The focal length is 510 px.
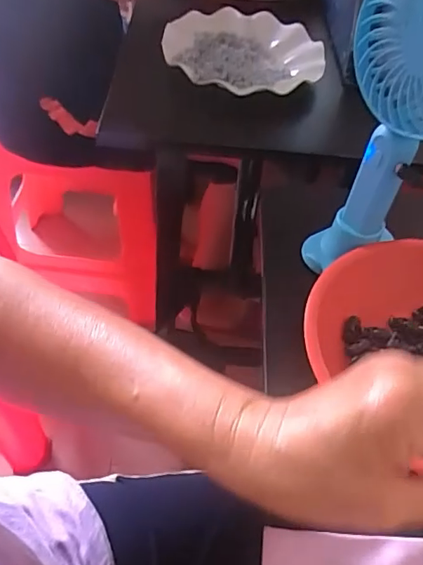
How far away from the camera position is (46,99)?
807 mm

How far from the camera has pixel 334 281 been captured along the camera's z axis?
0.384m

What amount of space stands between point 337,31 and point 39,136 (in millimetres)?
508

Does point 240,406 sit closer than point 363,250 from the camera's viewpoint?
Yes

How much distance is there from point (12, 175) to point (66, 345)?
885 mm

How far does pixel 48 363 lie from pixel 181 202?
75.6 centimetres

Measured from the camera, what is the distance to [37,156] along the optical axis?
0.930m

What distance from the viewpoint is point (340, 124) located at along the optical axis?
2.243 ft

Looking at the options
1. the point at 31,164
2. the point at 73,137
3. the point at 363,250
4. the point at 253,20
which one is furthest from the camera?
the point at 31,164

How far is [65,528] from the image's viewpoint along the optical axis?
427mm

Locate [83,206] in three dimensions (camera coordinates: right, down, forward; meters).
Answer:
(-0.404, -0.238, 1.644)

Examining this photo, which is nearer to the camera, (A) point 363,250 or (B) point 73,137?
(A) point 363,250

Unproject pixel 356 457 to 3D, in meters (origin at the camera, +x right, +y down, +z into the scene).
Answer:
(0.059, 0.071, 0.205)

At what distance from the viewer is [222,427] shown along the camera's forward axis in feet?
0.810

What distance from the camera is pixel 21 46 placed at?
0.741 metres

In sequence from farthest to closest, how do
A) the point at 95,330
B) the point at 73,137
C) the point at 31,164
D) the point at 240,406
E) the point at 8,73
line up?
the point at 31,164 → the point at 73,137 → the point at 8,73 → the point at 95,330 → the point at 240,406

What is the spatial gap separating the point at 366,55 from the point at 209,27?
35.5 centimetres

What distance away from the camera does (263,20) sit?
0.666 metres

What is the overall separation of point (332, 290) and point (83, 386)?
7.71 inches

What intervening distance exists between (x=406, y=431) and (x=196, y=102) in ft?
1.531

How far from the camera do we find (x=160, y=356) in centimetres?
29.2

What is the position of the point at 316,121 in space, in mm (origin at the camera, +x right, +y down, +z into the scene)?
(139, -211, 687)

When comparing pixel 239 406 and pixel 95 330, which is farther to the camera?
pixel 95 330
